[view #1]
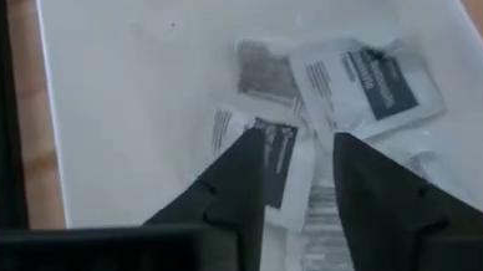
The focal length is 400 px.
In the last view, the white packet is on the right.
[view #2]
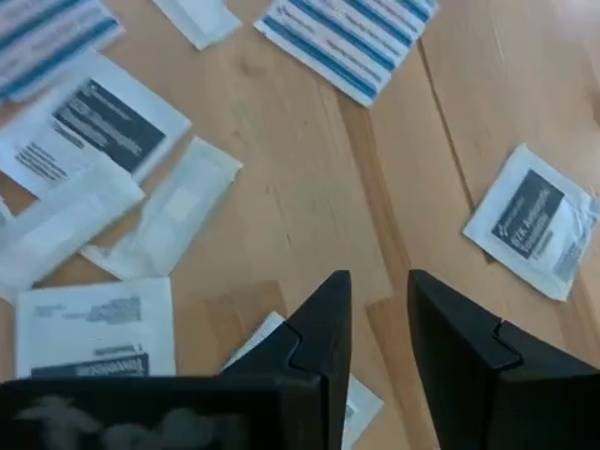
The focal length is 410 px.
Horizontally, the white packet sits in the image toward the right.
